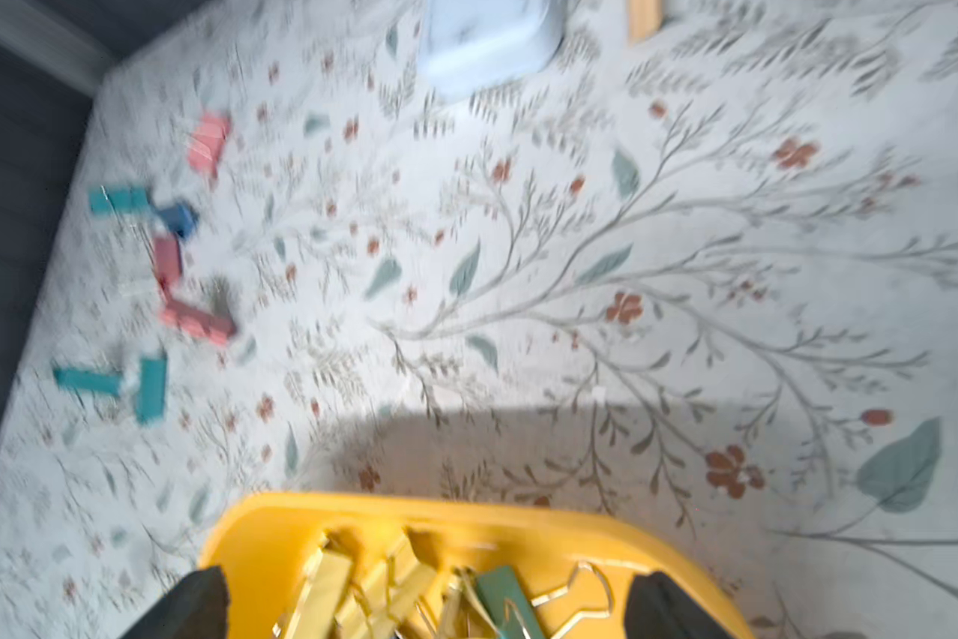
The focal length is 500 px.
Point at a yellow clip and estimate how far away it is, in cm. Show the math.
Location: (375, 607)
Opposite edges: (362, 583), (403, 621)
Span in pixels = √((403 - 362)² + (621 - 583)²) = 56 px
True span ≈ 2.6 cm
Depth = focal length × true span / span in pixels = 500 × 2.6 / 56 = 23.2 cm
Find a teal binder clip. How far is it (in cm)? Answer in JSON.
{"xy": [151, 367], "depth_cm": 42.9}
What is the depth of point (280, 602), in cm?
27.3
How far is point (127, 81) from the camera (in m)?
0.681
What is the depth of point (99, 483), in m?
0.448
